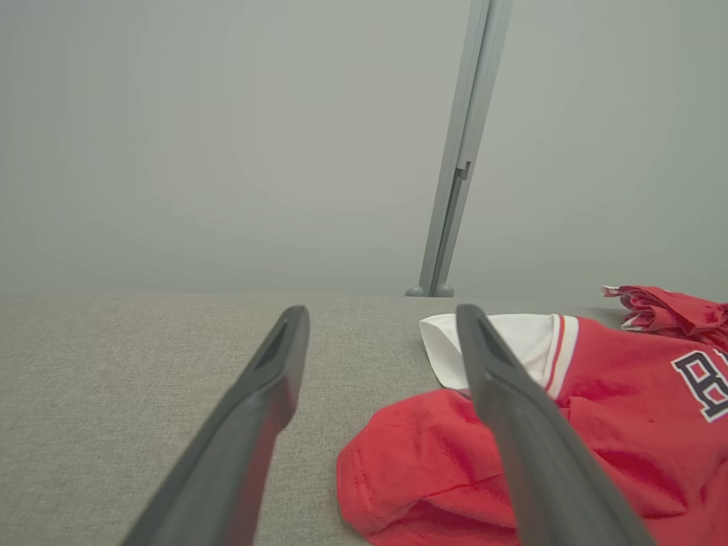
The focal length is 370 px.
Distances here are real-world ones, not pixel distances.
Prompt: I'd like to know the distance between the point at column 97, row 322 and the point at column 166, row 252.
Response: ~0.339 m

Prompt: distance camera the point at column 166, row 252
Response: ~0.670 m

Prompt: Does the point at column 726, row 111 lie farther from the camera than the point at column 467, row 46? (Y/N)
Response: Y

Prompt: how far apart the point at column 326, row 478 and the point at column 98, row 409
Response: ~0.163 m

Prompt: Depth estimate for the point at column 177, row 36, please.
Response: ~0.548 m

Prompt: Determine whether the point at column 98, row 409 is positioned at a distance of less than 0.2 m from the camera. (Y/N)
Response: N

